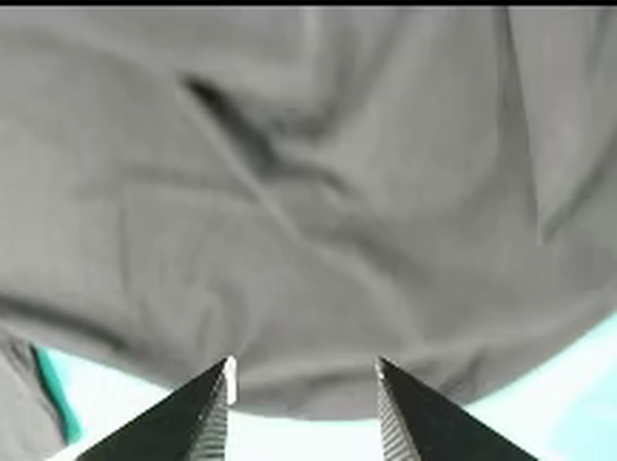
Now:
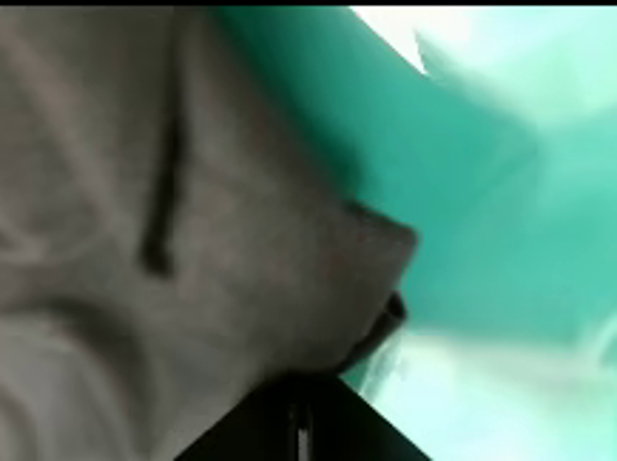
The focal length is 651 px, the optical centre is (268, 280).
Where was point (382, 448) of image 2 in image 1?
on the gripper
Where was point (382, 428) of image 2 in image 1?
on the gripper
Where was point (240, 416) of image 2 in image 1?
on the gripper
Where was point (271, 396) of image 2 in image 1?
on the gripper
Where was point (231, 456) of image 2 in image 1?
on the gripper
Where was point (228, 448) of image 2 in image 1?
on the gripper
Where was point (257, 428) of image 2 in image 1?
on the gripper
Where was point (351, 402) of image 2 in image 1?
on the gripper
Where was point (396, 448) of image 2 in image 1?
on the gripper
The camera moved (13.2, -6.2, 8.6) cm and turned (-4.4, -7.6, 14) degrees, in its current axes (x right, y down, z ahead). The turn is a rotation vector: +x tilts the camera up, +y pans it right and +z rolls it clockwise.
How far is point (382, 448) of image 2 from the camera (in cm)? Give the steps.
In image 1: it moves with the camera, so can't triangulate
Estimated depth: about 11.4 cm
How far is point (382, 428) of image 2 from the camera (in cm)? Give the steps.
In image 1: it moves with the camera, so can't triangulate
Estimated depth: about 12.2 cm
